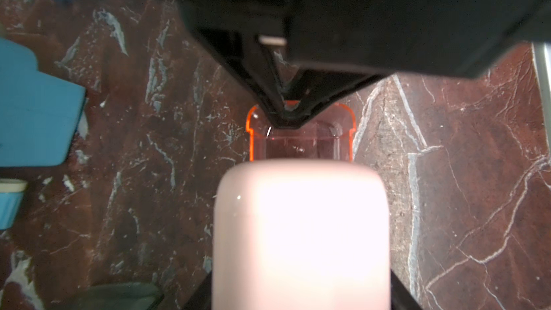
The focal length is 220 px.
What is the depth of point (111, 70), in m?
0.15
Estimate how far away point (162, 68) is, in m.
0.15
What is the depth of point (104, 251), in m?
0.14
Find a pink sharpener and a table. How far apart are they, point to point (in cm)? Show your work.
Pink sharpener: pixel (302, 239), depth ≈ 6.1 cm
Table: pixel (464, 177), depth ≈ 14.2 cm
Difference in the image plane ≈ 10.4 cm
Depth difference = 14.2 − 6.1 = 8.1 cm
Distance = √(difference in the image plane² + depth difference²) = √(10.4² + 8.1²) = 13.2 cm
